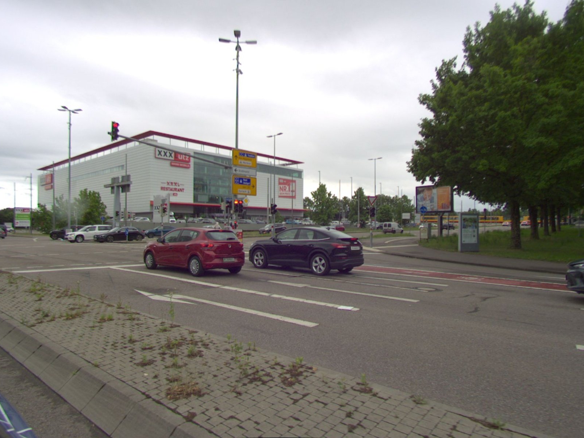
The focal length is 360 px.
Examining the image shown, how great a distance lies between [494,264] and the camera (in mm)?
17155

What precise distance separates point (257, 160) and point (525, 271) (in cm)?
1609

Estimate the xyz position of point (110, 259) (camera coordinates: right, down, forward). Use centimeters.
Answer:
(-800, 175, 1586)

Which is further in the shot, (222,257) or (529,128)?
(529,128)

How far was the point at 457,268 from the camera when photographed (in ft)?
51.3

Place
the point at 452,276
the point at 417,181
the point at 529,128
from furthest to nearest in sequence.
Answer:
the point at 417,181
the point at 529,128
the point at 452,276

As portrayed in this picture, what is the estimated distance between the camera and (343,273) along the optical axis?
12.7m

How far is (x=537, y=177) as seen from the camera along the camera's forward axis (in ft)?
66.5

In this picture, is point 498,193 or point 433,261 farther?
point 498,193

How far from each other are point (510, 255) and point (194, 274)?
689 inches

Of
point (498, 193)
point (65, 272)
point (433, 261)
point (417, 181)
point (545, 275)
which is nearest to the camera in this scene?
point (65, 272)

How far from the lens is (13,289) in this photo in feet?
22.2

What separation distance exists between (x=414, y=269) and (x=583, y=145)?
12289mm

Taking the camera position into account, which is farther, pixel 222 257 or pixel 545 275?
pixel 545 275

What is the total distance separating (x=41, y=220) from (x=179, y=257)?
3287 inches

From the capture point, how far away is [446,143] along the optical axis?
23.8 metres

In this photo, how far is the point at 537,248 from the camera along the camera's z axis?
83.8ft

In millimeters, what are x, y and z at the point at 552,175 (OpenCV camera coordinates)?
(13314, -2191, 18953)

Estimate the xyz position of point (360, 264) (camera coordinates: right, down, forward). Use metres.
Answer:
(2.28, 1.47, 12.25)

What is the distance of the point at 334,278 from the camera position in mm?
11461

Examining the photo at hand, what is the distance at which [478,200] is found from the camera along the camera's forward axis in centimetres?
2439

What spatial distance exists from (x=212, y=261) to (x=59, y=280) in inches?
155

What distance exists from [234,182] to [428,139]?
12266mm
